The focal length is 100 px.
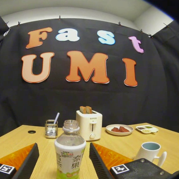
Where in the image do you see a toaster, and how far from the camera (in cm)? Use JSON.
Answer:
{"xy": [89, 125], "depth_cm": 43.2}

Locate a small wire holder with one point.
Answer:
(51, 129)

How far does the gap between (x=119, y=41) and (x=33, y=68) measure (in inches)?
31.93

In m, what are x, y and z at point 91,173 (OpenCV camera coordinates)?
(0.026, 0.260, 0.191)

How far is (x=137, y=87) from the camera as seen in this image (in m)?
0.807

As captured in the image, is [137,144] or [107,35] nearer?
[137,144]

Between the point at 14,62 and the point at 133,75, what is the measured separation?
0.989 meters

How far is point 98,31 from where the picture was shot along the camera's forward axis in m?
0.817

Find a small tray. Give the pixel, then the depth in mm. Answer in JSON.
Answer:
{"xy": [146, 129], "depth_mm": 563}

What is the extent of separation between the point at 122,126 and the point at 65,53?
726 mm

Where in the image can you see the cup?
(150, 153)

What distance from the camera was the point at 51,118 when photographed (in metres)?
0.653

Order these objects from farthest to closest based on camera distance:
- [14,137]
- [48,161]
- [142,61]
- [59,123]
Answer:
[142,61] > [59,123] > [14,137] > [48,161]

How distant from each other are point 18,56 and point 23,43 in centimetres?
15.1

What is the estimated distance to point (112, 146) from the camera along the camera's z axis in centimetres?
37.3

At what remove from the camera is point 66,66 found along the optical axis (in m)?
0.706

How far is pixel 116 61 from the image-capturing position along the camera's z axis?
0.791m

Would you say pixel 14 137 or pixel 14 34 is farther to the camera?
pixel 14 34

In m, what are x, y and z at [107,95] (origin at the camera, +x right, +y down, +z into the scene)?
(0.135, 0.050, 0.742)

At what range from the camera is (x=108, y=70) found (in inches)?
30.17

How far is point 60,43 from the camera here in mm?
726
